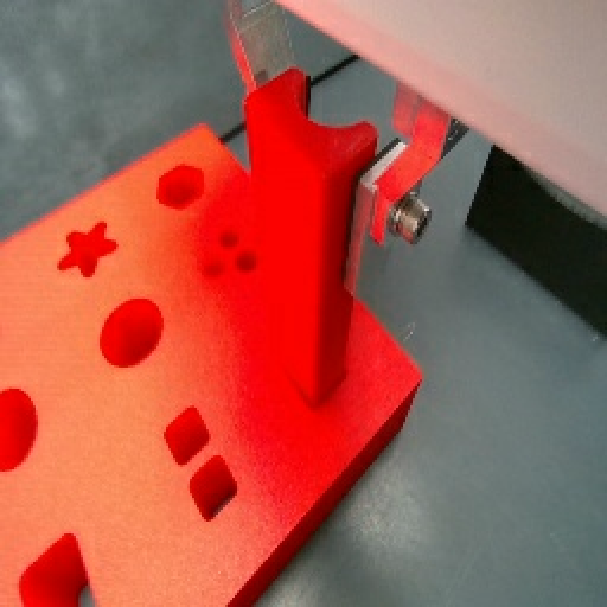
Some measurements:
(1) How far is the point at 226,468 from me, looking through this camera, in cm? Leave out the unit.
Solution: 19.7
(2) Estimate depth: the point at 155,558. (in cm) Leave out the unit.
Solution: 16.3
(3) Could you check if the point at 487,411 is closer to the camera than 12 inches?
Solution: yep
